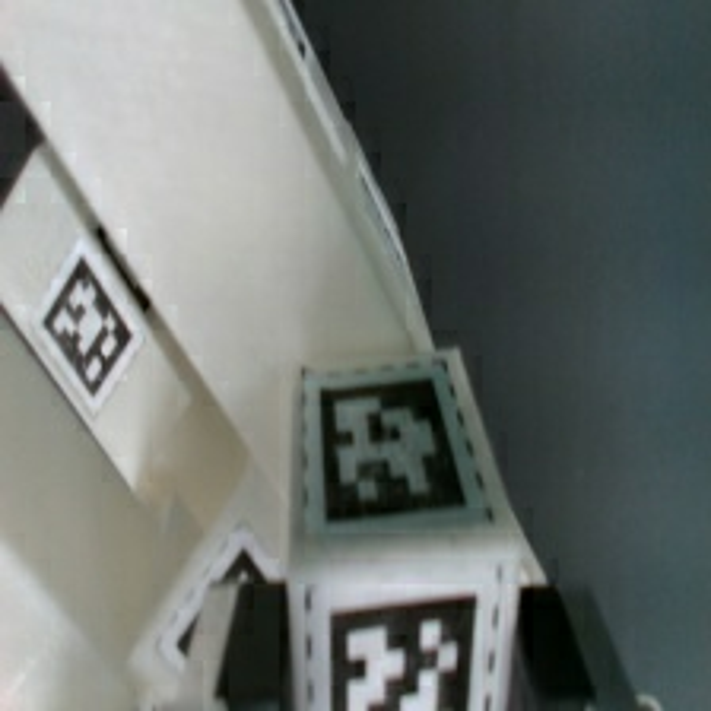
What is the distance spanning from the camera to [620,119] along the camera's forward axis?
191mm

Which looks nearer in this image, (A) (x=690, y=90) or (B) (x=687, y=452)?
(A) (x=690, y=90)

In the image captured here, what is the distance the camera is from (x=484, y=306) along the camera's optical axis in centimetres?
20.3

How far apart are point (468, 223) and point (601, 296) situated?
6.1cm

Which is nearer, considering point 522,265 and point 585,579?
point 522,265

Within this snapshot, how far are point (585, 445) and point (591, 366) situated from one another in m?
0.02

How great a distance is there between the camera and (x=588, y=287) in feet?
0.68

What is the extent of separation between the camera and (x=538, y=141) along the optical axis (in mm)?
190

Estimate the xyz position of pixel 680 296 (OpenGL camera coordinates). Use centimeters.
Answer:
(13.4, 1.3, -21.1)

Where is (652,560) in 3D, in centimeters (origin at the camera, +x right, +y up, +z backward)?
(14.0, -5.7, -24.2)

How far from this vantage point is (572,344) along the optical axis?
211mm

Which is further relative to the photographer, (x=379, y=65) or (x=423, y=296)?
(x=423, y=296)

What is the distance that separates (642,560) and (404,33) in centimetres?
18.1

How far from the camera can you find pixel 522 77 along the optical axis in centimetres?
18.4

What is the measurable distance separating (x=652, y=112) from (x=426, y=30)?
9.0cm

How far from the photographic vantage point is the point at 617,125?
192 mm

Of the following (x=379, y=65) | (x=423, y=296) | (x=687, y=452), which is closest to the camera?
(x=379, y=65)

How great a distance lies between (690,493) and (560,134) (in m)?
0.12

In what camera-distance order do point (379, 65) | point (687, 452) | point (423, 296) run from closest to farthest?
point (379, 65) → point (423, 296) → point (687, 452)

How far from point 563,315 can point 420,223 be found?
2.57 inches

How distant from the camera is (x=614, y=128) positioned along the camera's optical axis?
0.630ft

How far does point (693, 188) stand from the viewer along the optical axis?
0.658ft

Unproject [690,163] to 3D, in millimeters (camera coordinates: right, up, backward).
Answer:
(130, 41, -198)
